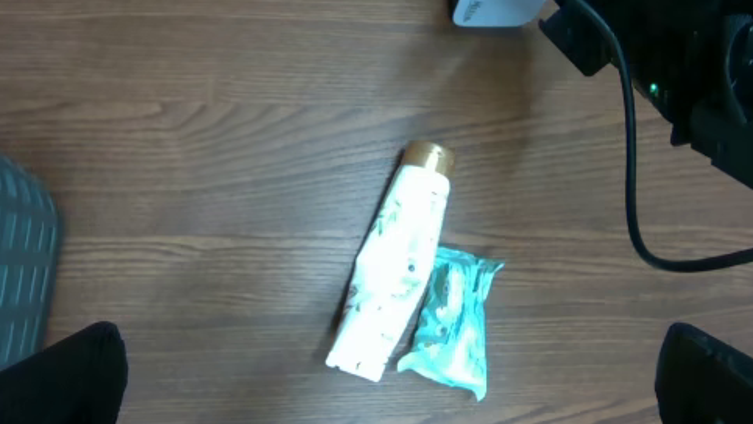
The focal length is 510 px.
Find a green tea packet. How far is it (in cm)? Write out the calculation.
Position in the image: (445, 357)
Endpoints: (440, 383), (483, 259)
Size in pixels = √((483 − 440)² + (383 − 259)²) = 131 px
Real size ≈ 11.4 cm
Depth = focal length × real size ÷ size in pixels = 510 × 11.4 ÷ 131 = 44.4 cm
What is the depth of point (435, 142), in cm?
49.9
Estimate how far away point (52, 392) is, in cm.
7.6
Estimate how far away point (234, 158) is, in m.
0.47
